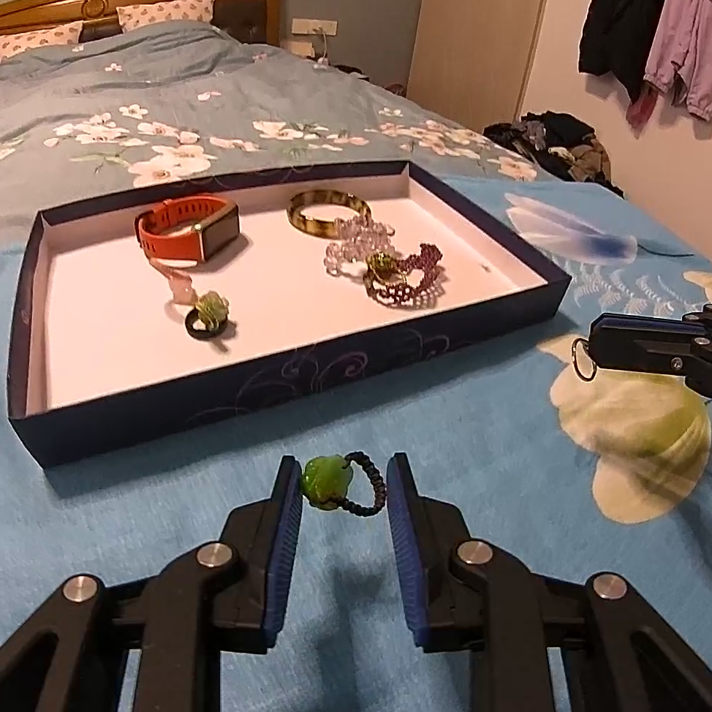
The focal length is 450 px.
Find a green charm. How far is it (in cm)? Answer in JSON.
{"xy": [327, 477], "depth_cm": 11.7}
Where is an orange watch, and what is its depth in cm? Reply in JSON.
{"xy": [217, 217], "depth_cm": 25.6}
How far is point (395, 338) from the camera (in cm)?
20.0
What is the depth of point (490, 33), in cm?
170.1
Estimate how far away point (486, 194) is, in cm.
39.9
